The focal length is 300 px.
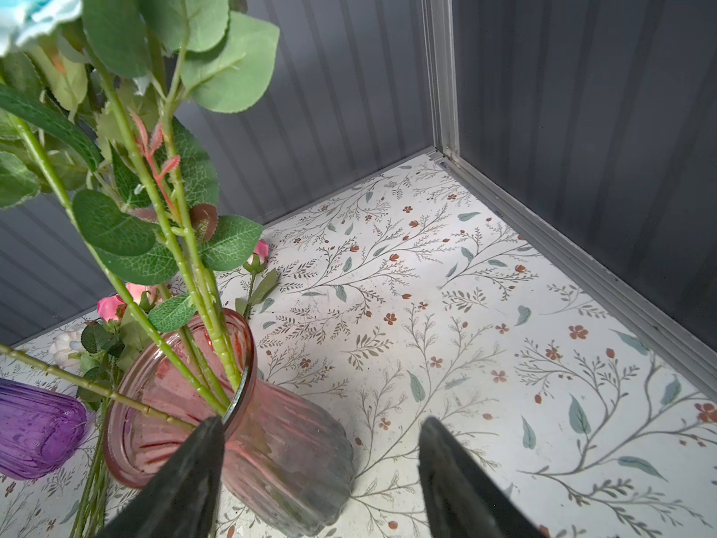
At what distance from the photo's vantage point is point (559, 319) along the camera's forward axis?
14.27 inches

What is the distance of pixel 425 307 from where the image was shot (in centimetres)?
41.2

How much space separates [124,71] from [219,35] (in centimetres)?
3.6

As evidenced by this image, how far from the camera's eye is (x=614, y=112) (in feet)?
1.105

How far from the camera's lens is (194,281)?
0.160m

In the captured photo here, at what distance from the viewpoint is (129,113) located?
116 mm

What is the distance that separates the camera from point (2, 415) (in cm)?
33.7

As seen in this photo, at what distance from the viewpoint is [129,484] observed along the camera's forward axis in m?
0.134

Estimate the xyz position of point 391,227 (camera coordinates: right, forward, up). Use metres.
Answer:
(0.053, 0.530, 0.068)

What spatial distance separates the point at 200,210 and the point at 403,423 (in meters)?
0.288

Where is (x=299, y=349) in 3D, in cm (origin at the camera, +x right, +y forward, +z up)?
(-8.7, 42.1, -10.6)

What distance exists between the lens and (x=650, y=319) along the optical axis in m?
0.377

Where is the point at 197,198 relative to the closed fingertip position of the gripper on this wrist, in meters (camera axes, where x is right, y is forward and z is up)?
(-0.072, 0.055, 0.083)

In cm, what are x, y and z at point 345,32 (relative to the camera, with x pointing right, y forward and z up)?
(-2.4, 50.6, 37.8)

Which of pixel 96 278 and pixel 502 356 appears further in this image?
pixel 96 278

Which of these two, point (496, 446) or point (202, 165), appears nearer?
point (202, 165)

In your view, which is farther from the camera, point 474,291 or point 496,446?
point 474,291

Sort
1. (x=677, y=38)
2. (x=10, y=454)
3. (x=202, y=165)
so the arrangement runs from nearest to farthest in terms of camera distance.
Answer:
(x=202, y=165) < (x=677, y=38) < (x=10, y=454)

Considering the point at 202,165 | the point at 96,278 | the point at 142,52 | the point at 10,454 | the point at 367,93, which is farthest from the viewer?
the point at 96,278

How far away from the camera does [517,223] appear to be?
0.491 meters

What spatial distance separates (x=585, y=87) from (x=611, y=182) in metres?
0.102

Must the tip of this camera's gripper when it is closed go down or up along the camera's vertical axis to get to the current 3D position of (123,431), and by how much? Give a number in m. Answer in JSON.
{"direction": "down", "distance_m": 0.041}

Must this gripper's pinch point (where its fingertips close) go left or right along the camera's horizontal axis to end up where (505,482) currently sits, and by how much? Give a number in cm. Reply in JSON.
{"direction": "right", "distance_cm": 13.8}

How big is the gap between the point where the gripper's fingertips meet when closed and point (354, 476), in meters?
0.257

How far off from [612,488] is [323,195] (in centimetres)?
59.4

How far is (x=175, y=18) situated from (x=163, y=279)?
4.37 inches

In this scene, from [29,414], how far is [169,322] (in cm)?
42.1
